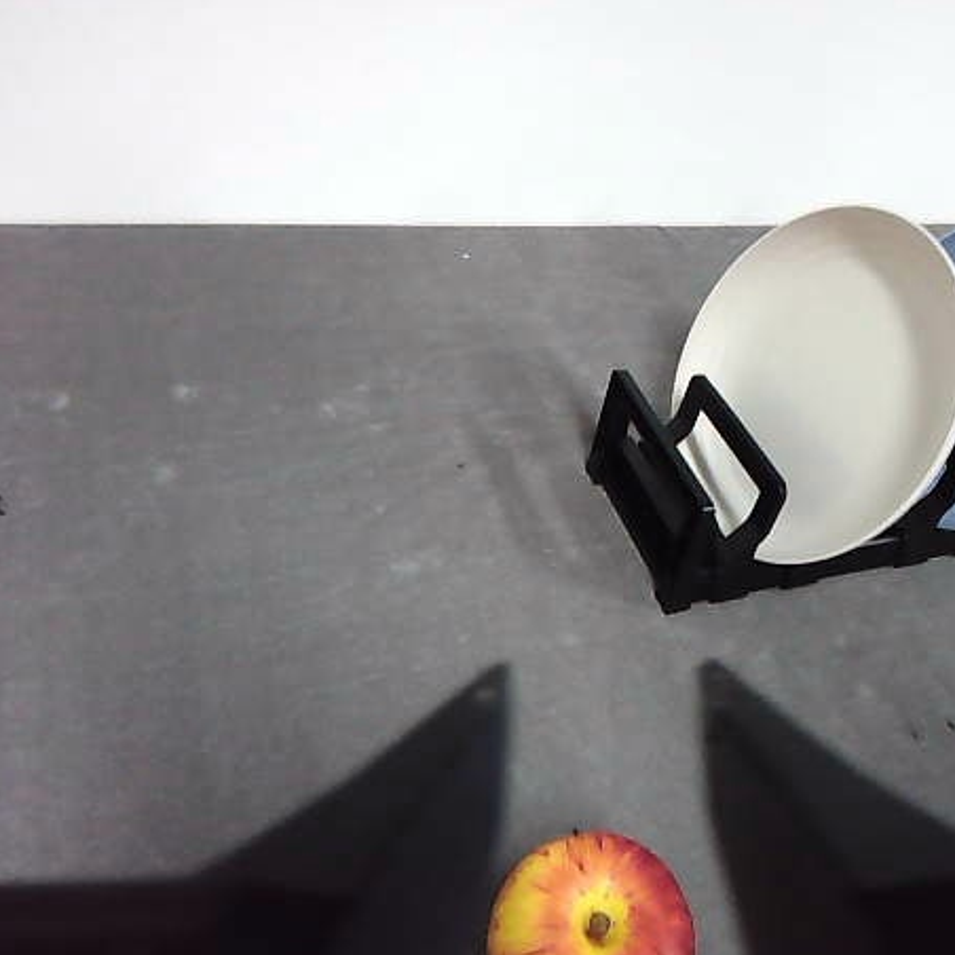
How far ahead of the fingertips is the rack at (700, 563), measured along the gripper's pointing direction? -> 0.354 metres
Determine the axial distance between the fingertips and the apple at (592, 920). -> 0.142 metres
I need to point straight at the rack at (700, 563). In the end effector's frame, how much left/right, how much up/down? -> right: 0.051 metres, down: 0.139 metres
